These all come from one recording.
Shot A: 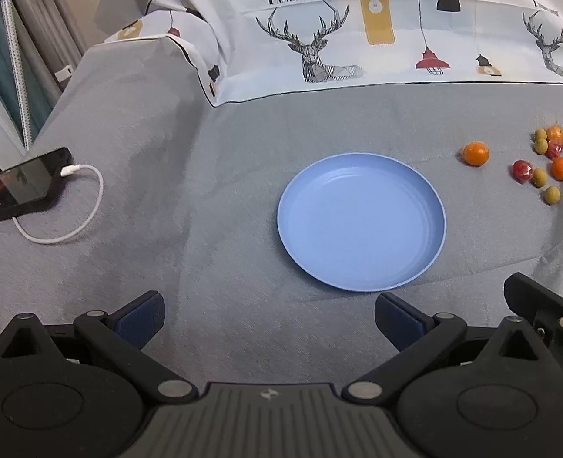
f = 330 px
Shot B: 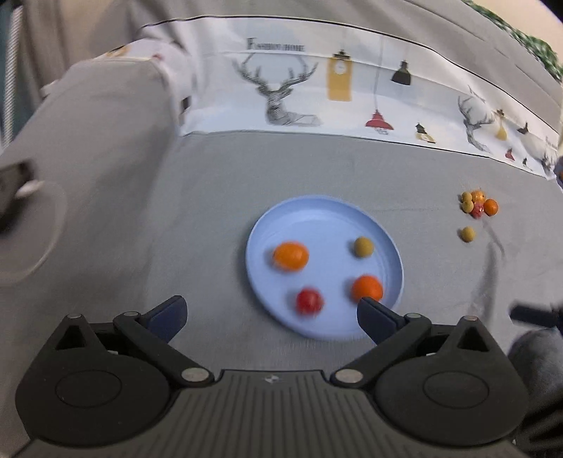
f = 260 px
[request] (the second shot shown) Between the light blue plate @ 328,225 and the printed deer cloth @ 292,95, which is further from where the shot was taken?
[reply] The printed deer cloth
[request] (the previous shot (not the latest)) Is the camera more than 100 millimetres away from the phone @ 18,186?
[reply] Yep
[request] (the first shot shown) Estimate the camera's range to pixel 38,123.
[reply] Around 649 millimetres
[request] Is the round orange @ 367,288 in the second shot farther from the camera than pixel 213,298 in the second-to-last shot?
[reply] Nope
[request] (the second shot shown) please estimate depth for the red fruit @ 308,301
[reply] Around 271 millimetres
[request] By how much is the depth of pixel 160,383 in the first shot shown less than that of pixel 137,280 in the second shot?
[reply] 196 millimetres
